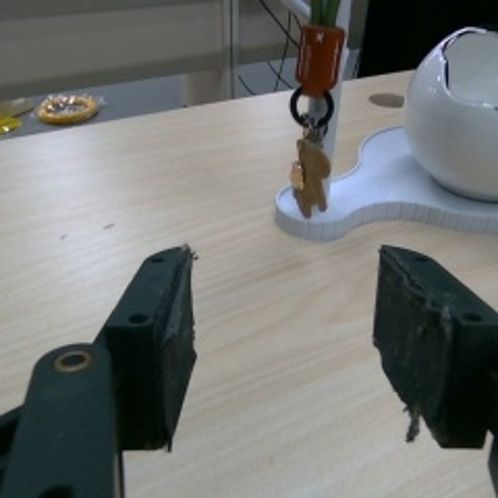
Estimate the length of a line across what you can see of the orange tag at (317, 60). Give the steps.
Real size ≈ 2.2 cm
Edges: (300, 58), (339, 64)
Size in pixels = √((339 − 300)² + (64 − 58)²) = 39 px
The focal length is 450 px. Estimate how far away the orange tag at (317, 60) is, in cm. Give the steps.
Distance from the camera = focal length × real size / size in pixels = 450 × 2.2 / 39 = 25.4 cm
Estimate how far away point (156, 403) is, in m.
0.07
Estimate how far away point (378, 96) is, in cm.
55.9
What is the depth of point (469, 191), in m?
0.33
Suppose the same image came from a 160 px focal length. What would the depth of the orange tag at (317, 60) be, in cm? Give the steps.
Distance from the camera = focal length × real size / size in pixels = 160 × 2.2 / 39 = 9.0 cm
